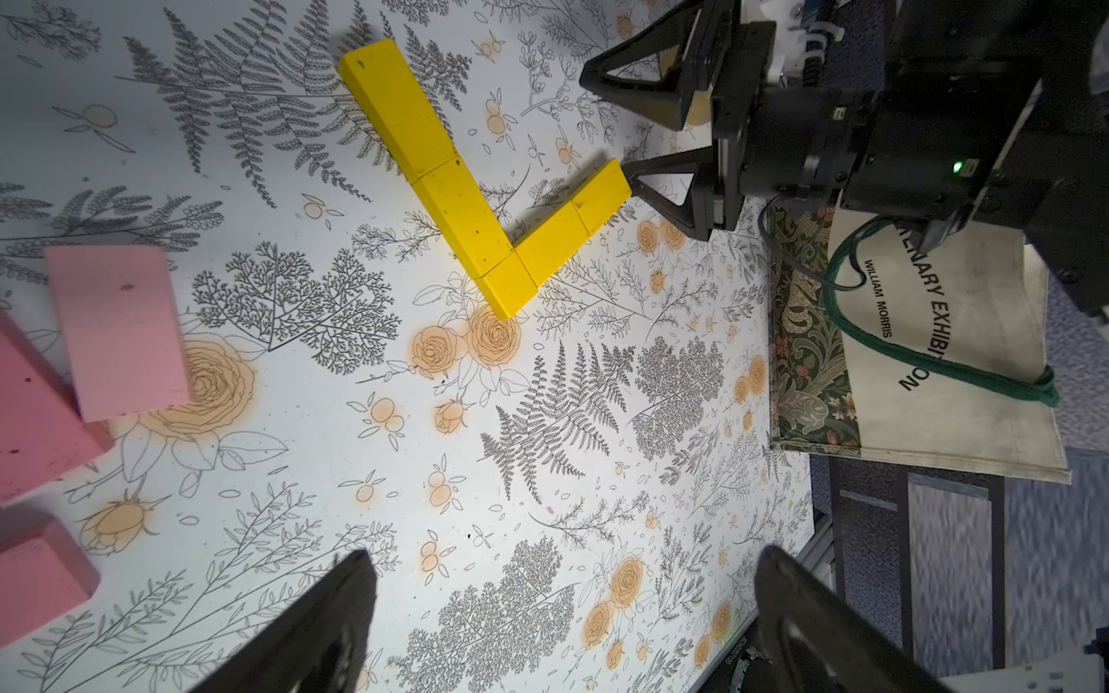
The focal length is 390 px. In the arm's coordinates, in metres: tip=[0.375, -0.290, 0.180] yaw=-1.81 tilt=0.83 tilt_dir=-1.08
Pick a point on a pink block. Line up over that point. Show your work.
Pink block: at (113, 290)
Where the gripper would land: (382, 453)
Error right in the picture ≈ -0.099 m
Error up in the picture ≈ 0.072 m
Picture right, in the arm's axes = (cos(yaw), sin(yaw)) = (cos(-1.81), sin(-1.81)) = (-0.237, -0.972)
Picture up, in the arm's axes = (-sin(yaw), cos(yaw)) = (0.972, -0.237)
Move = error right * picture right + error up * picture up = -0.099 * (-0.237, -0.972) + 0.072 * (0.972, -0.237) = (0.093, 0.079) m
Target = tip + move = (0.375, -0.290) + (0.093, 0.079) = (0.468, -0.211) m
Length of the move = sqrt(0.093^2 + 0.079^2) = 0.122 m
Already lined up (within 0.02 m)? 0.122 >= 0.02, so no
